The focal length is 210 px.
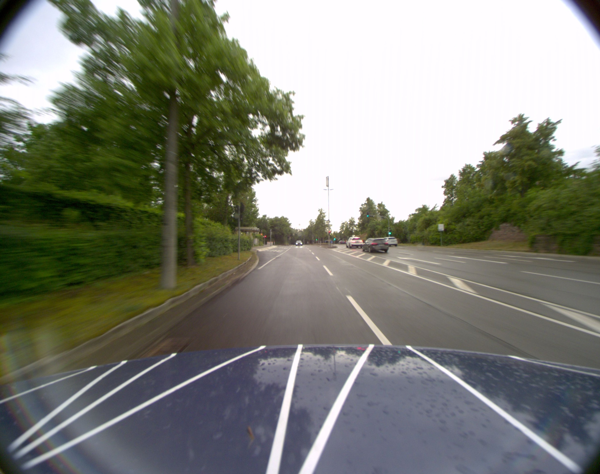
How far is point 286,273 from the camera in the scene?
391 inches

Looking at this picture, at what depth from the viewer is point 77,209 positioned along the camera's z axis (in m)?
7.60

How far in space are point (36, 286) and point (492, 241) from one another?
31.3 metres

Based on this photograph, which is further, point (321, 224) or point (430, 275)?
point (321, 224)

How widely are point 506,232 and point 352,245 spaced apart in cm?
1649

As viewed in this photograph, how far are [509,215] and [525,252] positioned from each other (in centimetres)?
786

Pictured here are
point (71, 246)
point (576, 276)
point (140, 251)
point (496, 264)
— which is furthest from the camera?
point (496, 264)

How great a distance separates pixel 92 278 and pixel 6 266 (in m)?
1.43

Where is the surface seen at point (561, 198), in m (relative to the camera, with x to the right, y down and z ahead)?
(17.16, -2.67, 13.88)

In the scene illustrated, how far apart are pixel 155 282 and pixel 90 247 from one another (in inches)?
68.2

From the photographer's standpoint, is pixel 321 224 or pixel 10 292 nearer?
pixel 10 292

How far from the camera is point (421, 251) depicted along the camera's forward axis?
22885mm

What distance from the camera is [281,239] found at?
75845mm

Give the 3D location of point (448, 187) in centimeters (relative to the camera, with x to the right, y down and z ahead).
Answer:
(3744, -1325, 5356)

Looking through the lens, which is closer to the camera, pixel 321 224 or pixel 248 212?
pixel 248 212

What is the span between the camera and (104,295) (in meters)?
4.38

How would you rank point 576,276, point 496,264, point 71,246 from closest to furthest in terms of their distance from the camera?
point 71,246 < point 576,276 < point 496,264

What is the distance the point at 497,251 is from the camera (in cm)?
1755

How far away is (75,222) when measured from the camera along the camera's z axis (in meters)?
7.68

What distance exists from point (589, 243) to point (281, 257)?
19116 mm

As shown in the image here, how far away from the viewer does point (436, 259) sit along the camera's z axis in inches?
583

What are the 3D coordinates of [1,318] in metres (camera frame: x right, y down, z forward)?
(-4.31, 1.14, 3.03)

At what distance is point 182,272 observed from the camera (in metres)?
6.98
